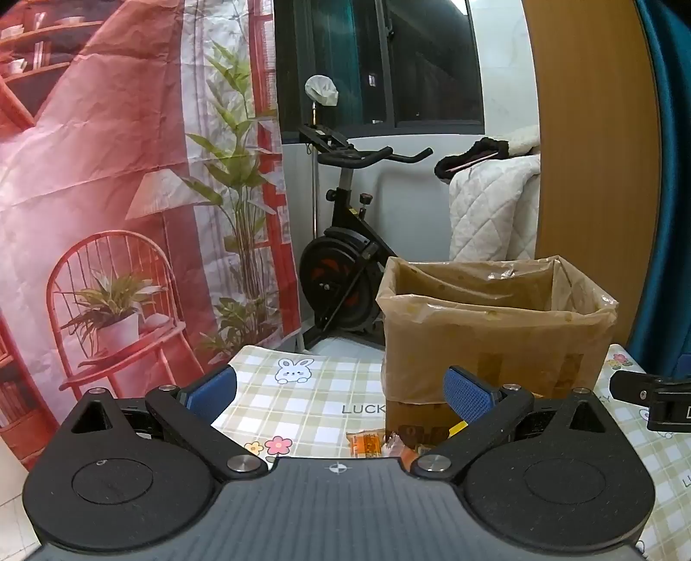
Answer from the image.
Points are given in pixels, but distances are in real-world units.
Report the point-to-point distance between pixel (484, 248) and pixel (285, 257).
Answer: approximately 28.8 inches
Quick one: pixel (247, 127) or pixel (285, 257), which is farther out from the camera?
Answer: pixel (285, 257)
Of the two, pixel (484, 248) and pixel (349, 465), which one is farther back?
Answer: pixel (484, 248)
distance camera pixel (537, 423)
Answer: approximately 3.1 inches
Which one's further back, pixel (394, 327) or pixel (401, 34)?
Answer: pixel (401, 34)
distance pixel (401, 34) and pixel (394, 327)
Answer: approximately 66.2 inches
I need the actual distance from pixel (349, 465) to pixel (537, 423), not the on-screen one.
Answer: approximately 2.4 inches
